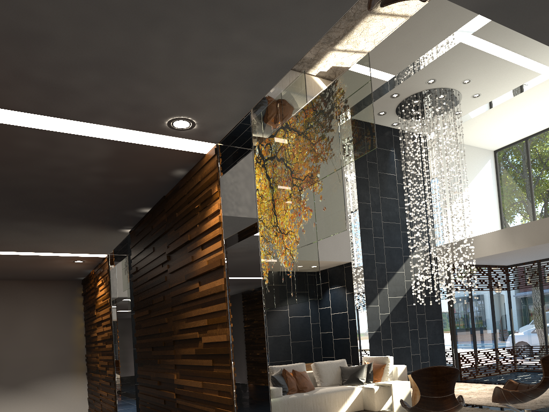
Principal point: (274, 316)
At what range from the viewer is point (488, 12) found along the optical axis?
87.8 inches

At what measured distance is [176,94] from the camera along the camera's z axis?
9.05ft

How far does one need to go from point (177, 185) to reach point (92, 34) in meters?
2.08

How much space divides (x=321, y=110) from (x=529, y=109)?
322 inches

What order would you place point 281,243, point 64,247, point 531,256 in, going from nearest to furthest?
1. point 281,243
2. point 64,247
3. point 531,256

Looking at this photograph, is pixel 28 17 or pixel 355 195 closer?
pixel 28 17

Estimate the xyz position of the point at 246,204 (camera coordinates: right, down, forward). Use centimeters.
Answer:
(-21, -87, 358)

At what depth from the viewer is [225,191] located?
3.49 meters

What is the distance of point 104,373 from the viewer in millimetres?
7826

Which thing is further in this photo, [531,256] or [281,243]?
[531,256]

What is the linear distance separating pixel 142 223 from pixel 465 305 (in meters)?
8.72

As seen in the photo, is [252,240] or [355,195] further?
[355,195]

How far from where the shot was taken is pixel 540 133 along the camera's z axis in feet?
37.4

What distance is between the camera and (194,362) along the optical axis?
4015mm

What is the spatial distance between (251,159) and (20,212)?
8.94 feet

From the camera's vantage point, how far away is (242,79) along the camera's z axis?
8.70 feet

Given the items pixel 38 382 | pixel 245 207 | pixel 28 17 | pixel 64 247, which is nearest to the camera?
pixel 28 17

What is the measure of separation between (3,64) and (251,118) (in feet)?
4.74

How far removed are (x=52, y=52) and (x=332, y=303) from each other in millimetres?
8423

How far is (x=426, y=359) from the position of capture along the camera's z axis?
416 inches

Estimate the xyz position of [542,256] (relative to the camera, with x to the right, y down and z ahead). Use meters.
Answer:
(6.29, -1.43, 10.85)

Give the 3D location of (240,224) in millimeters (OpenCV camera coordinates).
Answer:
(-256, -708, 3536)

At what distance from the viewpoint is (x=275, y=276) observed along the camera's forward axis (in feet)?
17.1
